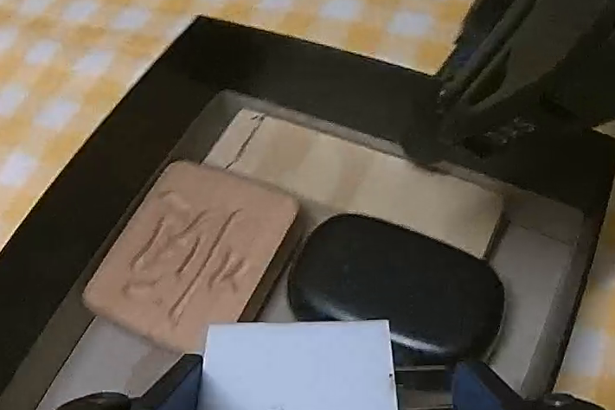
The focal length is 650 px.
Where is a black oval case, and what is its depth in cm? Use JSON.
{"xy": [395, 289], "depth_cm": 22.2}
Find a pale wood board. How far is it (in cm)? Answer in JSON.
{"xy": [378, 176], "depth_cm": 26.5}
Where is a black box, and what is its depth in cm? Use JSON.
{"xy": [58, 211], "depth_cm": 22.0}
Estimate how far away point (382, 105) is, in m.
0.250
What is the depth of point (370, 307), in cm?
21.9
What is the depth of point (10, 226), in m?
0.287
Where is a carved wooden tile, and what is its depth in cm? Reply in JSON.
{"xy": [196, 254], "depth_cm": 24.8}
